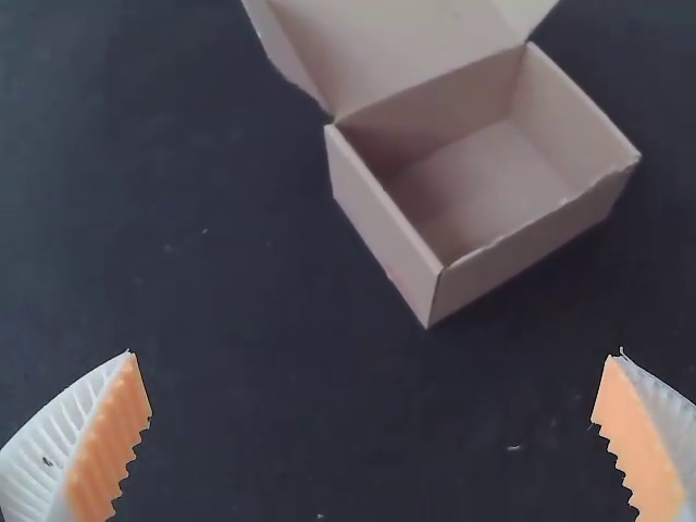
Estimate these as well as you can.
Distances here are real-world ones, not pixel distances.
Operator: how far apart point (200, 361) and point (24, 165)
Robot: About 0.289 m, straight-line.
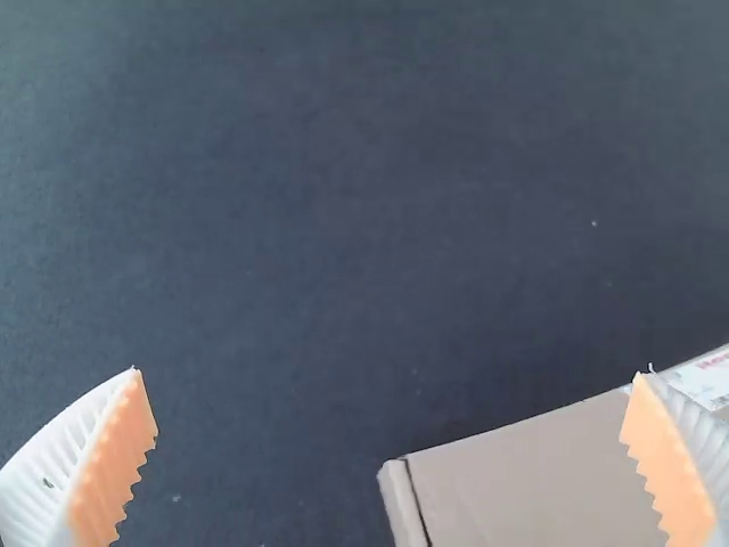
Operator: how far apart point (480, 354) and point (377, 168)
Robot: About 0.132 m, straight-line.
